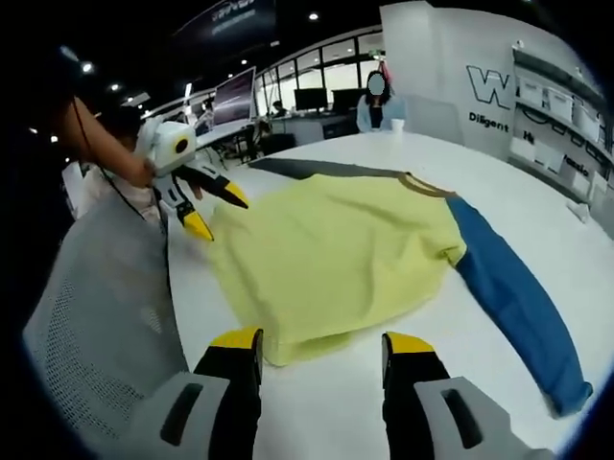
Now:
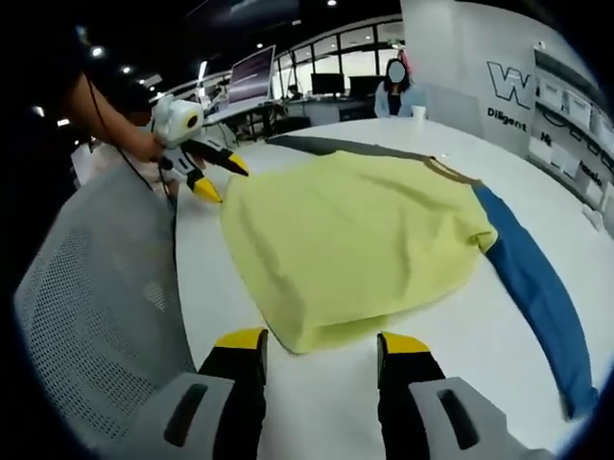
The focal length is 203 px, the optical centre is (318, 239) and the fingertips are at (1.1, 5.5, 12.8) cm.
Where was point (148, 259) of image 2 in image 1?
[143, 286]
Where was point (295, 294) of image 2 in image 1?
[273, 315]
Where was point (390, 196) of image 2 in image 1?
[362, 219]
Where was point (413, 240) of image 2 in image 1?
[378, 260]
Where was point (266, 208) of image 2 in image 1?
[248, 236]
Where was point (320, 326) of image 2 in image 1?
[296, 342]
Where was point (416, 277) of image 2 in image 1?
[381, 295]
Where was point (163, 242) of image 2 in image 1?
[156, 269]
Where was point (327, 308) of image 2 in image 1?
[301, 326]
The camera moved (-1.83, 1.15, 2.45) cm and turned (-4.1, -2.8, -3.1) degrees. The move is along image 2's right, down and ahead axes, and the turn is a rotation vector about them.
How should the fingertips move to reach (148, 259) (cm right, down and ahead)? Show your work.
Match in image 1: (143, 286)
Lens distortion: too large to triangulate
Depth ≈ 17.8 cm
Right of the camera ≈ -20.3 cm
Down from the camera ≈ 2.4 cm
Offset = (right, down, depth) − fingertips = (-20.3, 2.4, 17.8) − (1.1, 5.5, 12.8) = (-21.4, -3.1, 5.0) cm
Between the fingers? no
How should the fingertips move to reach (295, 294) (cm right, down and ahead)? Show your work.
Match in image 1: (273, 315)
Lens distortion: too large to triangulate
Depth ≈ 15.9 cm
Right of the camera ≈ -1.9 cm
Down from the camera ≈ 4.5 cm
Offset = (right, down, depth) − fingertips = (-1.9, 4.5, 15.9) − (1.1, 5.5, 12.8) = (-3.0, -1.0, 3.1) cm
Between the fingers? no
